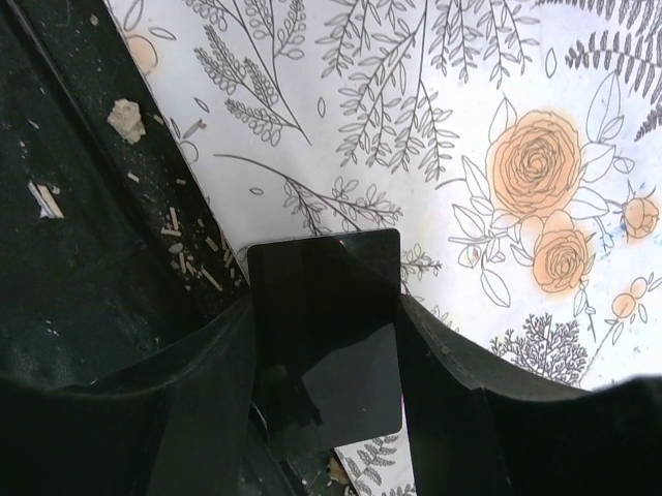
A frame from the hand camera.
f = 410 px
With the spot at 179,73 set to zero depth, the spot at 242,474 sits at 4.3 centimeters.
Looking through the camera, the spot at 450,242 is about 15.0 centimeters away.
The distance from the spot at 354,338 to the spot at 328,345 is 1.0 centimeters.
The range from the camera to the spot at 354,338 is 14.7 centimeters.
In camera coordinates, the spot at 139,186 has a depth of 13.8 centimeters.
